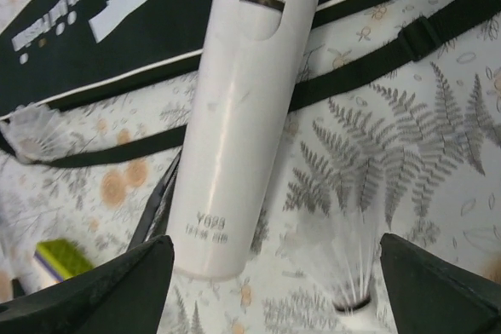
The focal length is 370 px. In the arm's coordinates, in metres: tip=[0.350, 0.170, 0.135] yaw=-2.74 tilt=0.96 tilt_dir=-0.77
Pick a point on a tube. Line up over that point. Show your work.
Tube: pixel (260, 21)
Spot straight below the gripper: (366, 220)
Error right in the image ≈ -0.038 m
Error up in the image ≈ 0.118 m
Image right, in the arm's axes = (cos(yaw), sin(yaw)) = (cos(-2.74), sin(-2.74)) = (-0.920, -0.391)
Image up, in the arm's axes = (-sin(yaw), cos(yaw)) = (0.391, -0.920)
Move = error right * image right + error up * image up = -0.038 * (-0.920, -0.391) + 0.118 * (0.391, -0.920) = (0.081, -0.094) m
Goal = tip + move = (0.350, 0.170) + (0.081, -0.094) = (0.431, 0.076) m
Distance to move = sqrt(0.081^2 + (-0.094)^2) = 0.124 m
Lined up before moving (within 0.02 m)? 0.124 >= 0.02, so no
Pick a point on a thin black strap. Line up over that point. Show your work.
Thin black strap: pixel (423, 36)
Spot straight below the gripper: (366, 220)
Error right in the image ≈ 0.041 m
Error up in the image ≈ 0.119 m
Image right, in the arm's axes = (cos(yaw), sin(yaw)) = (cos(-2.74), sin(-2.74)) = (-0.920, -0.391)
Image up, in the arm's axes = (-sin(yaw), cos(yaw)) = (0.391, -0.920)
Move = error right * image right + error up * image up = 0.041 * (-0.920, -0.391) + 0.119 * (0.391, -0.920) = (0.009, -0.126) m
Goal = tip + move = (0.350, 0.170) + (0.009, -0.126) = (0.359, 0.044) m
Distance to move = sqrt(0.009^2 + (-0.126)^2) = 0.126 m
Lined up before moving (within 0.02 m)? 0.126 >= 0.02, so no
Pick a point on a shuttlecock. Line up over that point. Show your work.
Shuttlecock: pixel (37, 135)
Spot straight below the gripper: (366, 220)
Error right in the image ≈ -0.377 m
Error up in the image ≈ 0.089 m
Image right, in the arm's axes = (cos(yaw), sin(yaw)) = (cos(-2.74), sin(-2.74)) = (-0.920, -0.391)
Image up, in the arm's axes = (-sin(yaw), cos(yaw)) = (0.391, -0.920)
Move = error right * image right + error up * image up = -0.377 * (-0.920, -0.391) + 0.089 * (0.391, -0.920) = (0.382, 0.066) m
Goal = tip + move = (0.350, 0.170) + (0.382, 0.066) = (0.732, 0.236) m
Distance to move = sqrt(0.382^2 + 0.066^2) = 0.388 m
Lined up before moving (within 0.02 m)? 0.388 >= 0.02, so no
